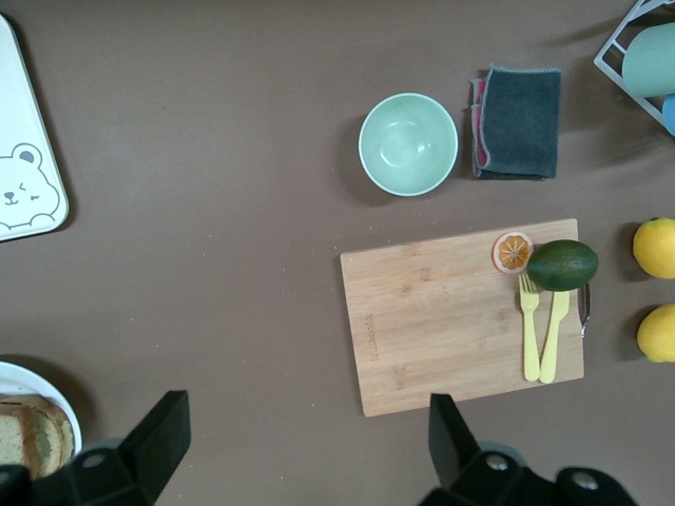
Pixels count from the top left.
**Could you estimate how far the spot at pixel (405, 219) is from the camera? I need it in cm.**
About 55.4 cm.

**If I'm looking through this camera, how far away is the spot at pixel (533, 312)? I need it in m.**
About 0.570 m.

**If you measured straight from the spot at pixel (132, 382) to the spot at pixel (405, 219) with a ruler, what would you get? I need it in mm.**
About 440 mm.

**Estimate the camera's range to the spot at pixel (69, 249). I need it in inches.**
About 20.9 in.

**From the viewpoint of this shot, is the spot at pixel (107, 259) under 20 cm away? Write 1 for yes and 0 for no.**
0

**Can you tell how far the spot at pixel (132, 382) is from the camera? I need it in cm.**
About 56.4 cm.

